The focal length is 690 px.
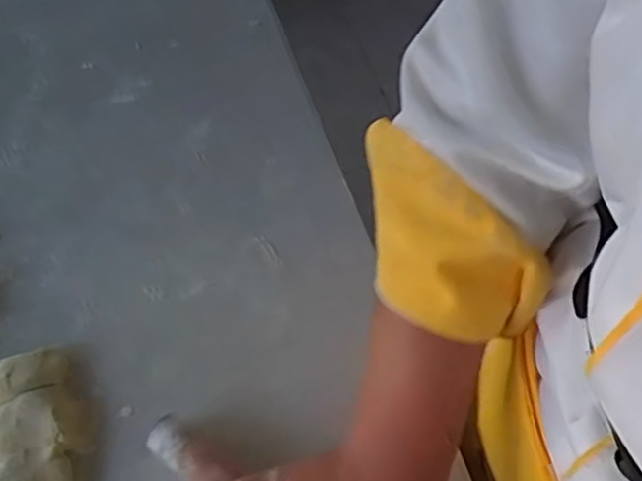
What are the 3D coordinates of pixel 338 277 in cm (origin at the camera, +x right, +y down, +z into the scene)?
(1.4, 2.9, 54.1)

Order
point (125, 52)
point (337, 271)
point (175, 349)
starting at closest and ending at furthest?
point (175, 349), point (337, 271), point (125, 52)

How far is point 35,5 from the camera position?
74.0 cm

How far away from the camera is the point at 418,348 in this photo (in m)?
0.385

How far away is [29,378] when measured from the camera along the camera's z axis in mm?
456

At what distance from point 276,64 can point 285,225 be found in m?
0.224

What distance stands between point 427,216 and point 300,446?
0.169 meters

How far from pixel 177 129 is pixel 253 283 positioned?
0.189m

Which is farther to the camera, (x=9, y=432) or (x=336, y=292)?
(x=336, y=292)

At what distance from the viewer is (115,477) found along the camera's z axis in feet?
1.411

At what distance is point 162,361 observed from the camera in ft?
1.587

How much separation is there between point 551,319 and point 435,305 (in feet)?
0.216

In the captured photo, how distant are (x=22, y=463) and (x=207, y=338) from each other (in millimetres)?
144

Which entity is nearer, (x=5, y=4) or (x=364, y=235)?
(x=364, y=235)

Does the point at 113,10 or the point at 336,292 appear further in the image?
the point at 113,10

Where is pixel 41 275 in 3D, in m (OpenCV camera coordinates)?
(-0.215, 0.027, 0.525)

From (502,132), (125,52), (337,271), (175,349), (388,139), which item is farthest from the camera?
(125,52)

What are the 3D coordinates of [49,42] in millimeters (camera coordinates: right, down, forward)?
(-277, -202, 697)

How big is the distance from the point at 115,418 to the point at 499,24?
0.338 metres

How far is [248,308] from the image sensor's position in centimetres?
52.0

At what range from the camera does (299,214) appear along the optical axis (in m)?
0.587

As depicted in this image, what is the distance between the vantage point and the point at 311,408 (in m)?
0.447

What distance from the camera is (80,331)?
49.4cm
